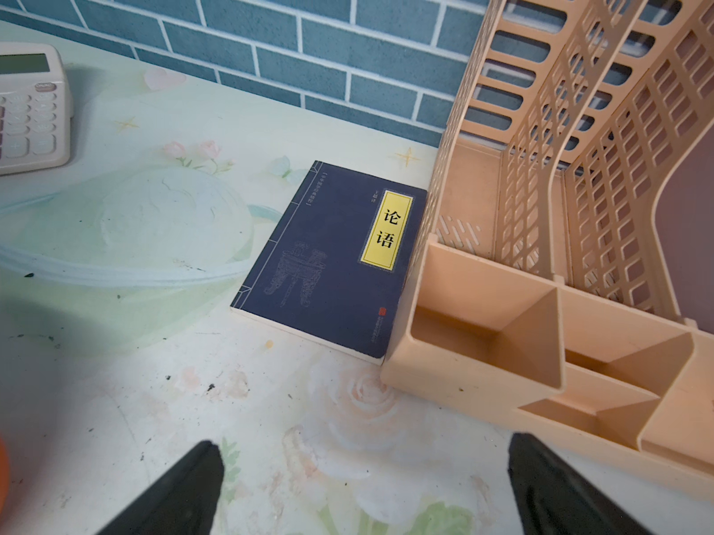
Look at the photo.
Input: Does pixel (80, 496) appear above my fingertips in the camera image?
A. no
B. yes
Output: A.
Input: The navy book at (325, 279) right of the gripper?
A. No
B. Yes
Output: A.
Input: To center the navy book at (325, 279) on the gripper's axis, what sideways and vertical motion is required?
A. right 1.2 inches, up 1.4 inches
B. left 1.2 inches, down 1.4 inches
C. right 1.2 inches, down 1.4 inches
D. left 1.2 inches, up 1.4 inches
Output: B.
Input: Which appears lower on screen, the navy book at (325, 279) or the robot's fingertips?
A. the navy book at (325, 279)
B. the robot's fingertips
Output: B.
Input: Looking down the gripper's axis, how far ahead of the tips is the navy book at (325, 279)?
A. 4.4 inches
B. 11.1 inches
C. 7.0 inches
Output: C.
